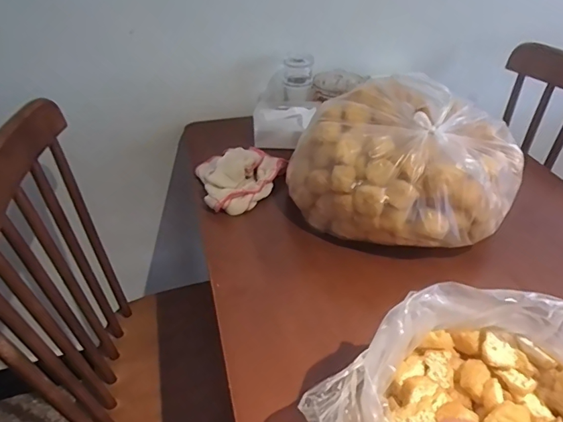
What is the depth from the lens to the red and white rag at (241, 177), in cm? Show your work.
Edge pixels: (194, 171), (285, 171)
Physical span across the view ≈ 14.1 cm
Span in pixels = 285 - 194 = 91 px
Focal length ≈ 450 px
Distance from the camera = focal length · physical span / span in pixels = 450 · 14.1 / 91 = 69.7 cm
